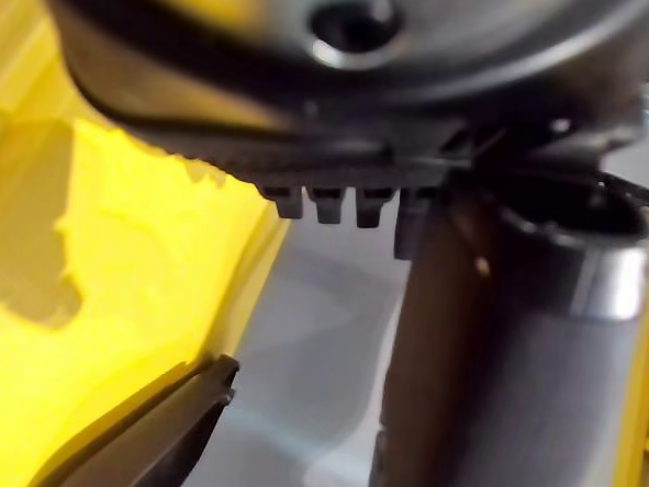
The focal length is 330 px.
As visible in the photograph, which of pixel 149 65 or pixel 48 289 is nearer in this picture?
pixel 149 65

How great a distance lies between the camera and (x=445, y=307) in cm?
5.3

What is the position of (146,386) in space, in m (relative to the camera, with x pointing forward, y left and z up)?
(0.234, 0.125, -0.102)

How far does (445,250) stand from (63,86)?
14.3cm

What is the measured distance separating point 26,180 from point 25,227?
18 millimetres

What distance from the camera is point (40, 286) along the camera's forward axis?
0.449 feet

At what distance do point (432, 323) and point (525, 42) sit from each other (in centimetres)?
4.3

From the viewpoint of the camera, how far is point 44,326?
14.4cm

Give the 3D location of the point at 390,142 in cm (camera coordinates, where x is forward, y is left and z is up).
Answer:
(5.3, -1.1, 1.6)

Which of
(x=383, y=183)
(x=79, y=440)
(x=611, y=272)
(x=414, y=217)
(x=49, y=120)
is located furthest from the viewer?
(x=79, y=440)

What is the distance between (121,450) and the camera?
0.202m

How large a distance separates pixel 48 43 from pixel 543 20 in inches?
5.68

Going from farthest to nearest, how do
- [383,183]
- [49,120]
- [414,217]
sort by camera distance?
[49,120] → [414,217] → [383,183]

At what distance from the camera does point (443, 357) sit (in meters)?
0.053

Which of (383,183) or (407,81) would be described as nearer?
(407,81)

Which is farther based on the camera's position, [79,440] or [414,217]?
[79,440]

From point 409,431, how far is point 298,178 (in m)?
0.056

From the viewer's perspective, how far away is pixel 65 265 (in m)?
0.144

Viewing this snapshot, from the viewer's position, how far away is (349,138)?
0.053 meters

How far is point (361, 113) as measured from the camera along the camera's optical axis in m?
0.049

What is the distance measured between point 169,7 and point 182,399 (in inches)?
11.45

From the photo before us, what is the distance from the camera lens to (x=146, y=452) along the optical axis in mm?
212

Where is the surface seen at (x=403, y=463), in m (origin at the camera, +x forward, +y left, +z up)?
(0.061, -0.016, -0.043)
